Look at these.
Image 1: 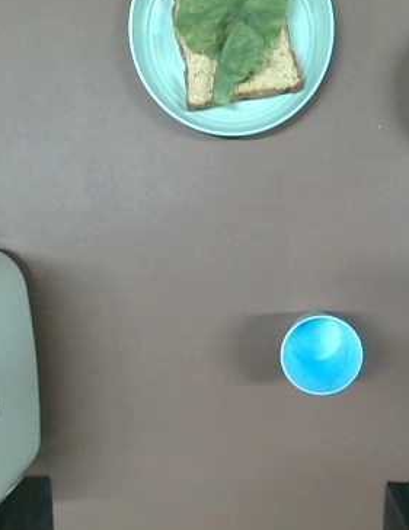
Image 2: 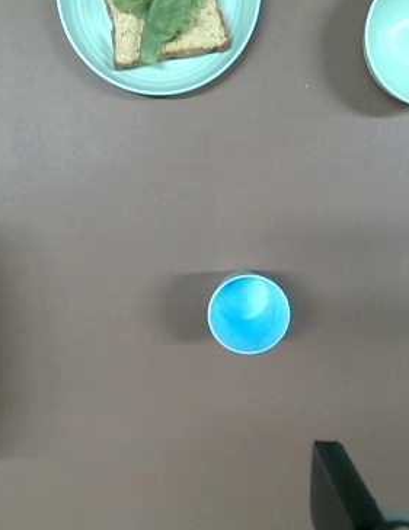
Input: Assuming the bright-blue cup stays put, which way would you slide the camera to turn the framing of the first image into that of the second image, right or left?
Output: Right
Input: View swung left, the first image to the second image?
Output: No
